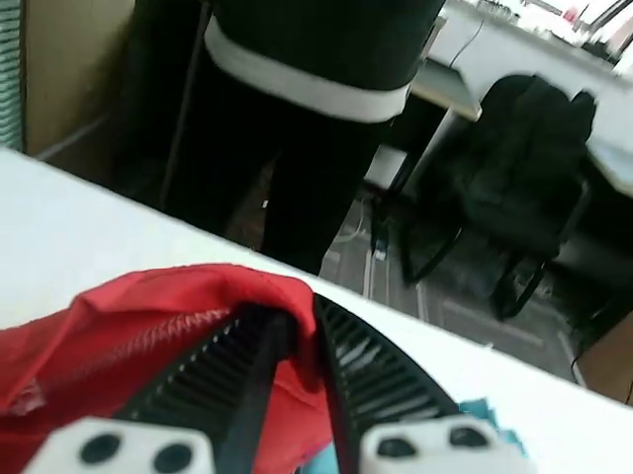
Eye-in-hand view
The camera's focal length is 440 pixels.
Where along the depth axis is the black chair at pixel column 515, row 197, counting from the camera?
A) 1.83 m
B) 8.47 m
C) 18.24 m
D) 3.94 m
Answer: A
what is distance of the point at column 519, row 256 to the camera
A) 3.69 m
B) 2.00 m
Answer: B
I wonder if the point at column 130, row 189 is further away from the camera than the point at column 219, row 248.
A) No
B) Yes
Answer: B
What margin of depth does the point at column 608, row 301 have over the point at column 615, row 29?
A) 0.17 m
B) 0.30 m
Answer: B
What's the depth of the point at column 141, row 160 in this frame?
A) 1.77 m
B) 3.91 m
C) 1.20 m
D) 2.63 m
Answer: A
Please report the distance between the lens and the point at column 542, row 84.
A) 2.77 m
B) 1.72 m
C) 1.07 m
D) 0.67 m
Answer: B
